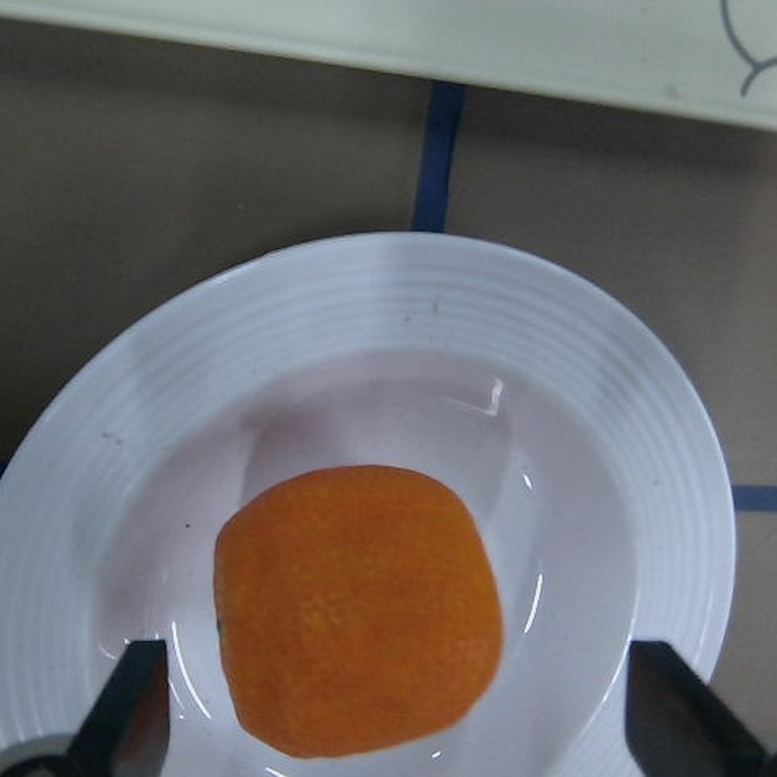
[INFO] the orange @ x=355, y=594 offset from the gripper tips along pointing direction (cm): 3.1
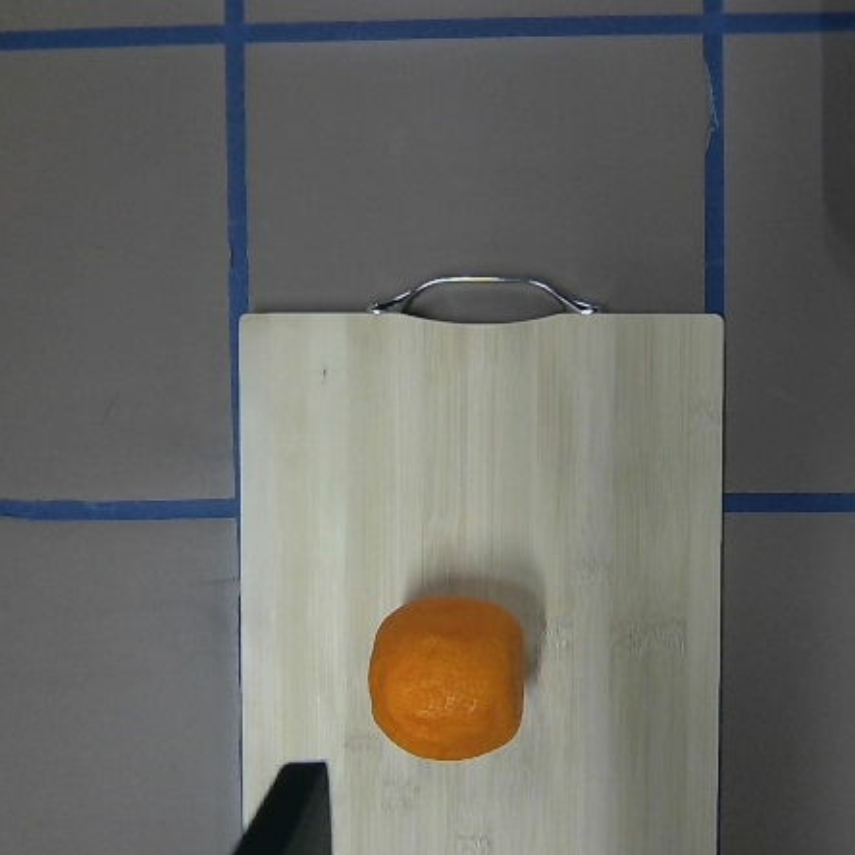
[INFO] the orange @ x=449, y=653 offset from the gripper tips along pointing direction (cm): 22.2
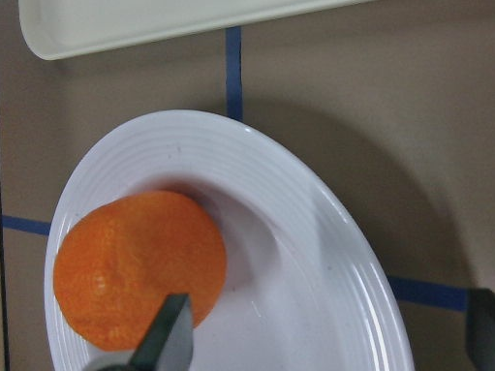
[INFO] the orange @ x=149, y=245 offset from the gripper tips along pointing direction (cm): 2.6
